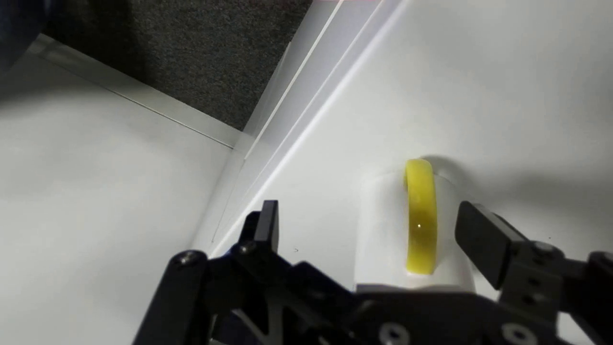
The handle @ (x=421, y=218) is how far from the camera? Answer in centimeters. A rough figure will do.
approx. 18 cm
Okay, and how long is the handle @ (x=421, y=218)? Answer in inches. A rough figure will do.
approx. 3 in
